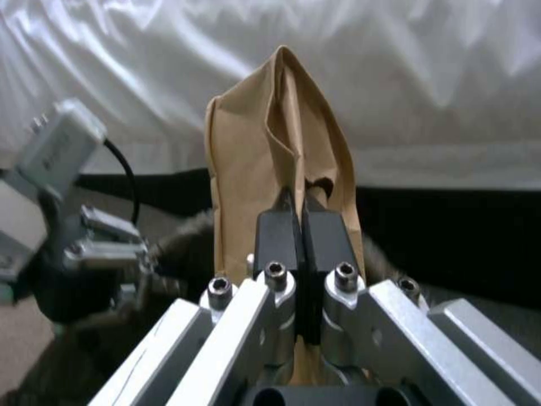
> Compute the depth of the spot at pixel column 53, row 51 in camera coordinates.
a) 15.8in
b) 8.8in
a
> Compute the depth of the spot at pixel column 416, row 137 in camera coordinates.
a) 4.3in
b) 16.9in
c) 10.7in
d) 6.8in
c
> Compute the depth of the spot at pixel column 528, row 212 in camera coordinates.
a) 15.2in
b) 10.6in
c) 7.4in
b
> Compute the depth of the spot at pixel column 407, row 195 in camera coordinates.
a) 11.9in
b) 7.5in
a
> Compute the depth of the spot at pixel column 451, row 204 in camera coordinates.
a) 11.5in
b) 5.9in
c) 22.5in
a
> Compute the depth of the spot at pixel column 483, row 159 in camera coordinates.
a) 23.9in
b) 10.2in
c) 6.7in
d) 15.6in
b
